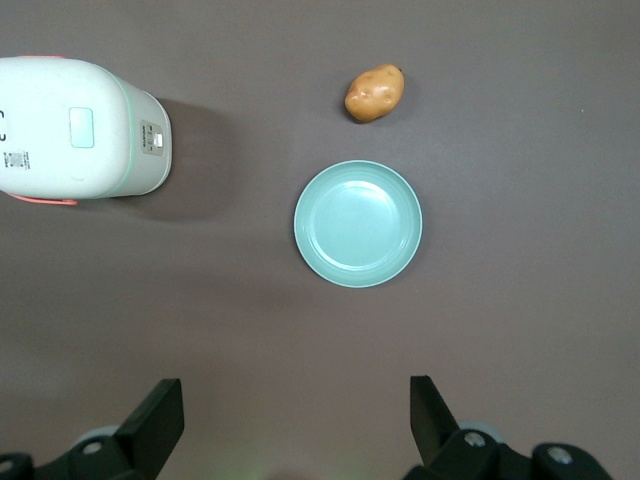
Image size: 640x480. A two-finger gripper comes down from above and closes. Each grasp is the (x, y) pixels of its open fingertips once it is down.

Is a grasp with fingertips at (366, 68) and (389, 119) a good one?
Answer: Yes

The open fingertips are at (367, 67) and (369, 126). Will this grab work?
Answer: Yes

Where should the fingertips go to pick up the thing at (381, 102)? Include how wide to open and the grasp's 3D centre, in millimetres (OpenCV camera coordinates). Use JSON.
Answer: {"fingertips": [[364, 68], [384, 123]], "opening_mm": 85, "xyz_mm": [75, -216, 574]}

